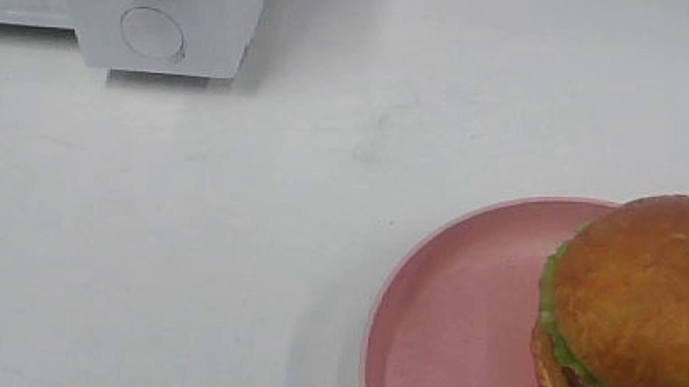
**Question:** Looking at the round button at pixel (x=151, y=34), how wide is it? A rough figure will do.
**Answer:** approximately 35 millimeters

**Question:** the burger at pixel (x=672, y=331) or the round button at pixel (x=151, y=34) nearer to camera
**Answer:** the burger

